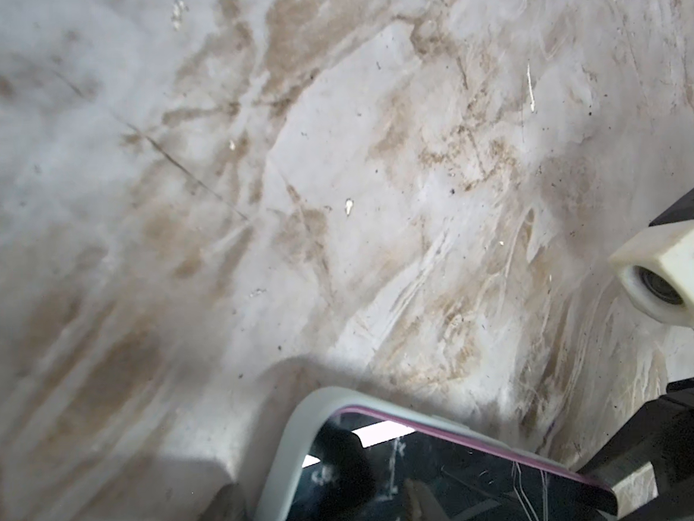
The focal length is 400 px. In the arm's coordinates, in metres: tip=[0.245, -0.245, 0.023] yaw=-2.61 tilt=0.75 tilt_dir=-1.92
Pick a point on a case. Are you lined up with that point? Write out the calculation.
Case: at (291, 450)
Where the gripper would land, going straight down: (314, 506)
Gap right in the picture ~ -0.004 m
Gap up in the picture ~ 0.013 m
Picture right, in the arm's axes = (cos(yaw), sin(yaw)) = (cos(-2.61), sin(-2.61)) = (-0.862, -0.507)
Picture up, in the arm's axes = (-sin(yaw), cos(yaw)) = (0.507, -0.862)
Move = gap right * picture right + gap up * picture up = -0.004 * (-0.862, -0.507) + 0.013 * (0.507, -0.862) = (0.010, -0.009) m
New position = tip + move = (0.245, -0.245) + (0.010, -0.009) = (0.255, -0.254) m
Distance to move = sqrt(0.010**2 + (-0.009)**2) = 0.013 m
Lined up (within 0.02 m)? 0.013 < 0.02, so yes
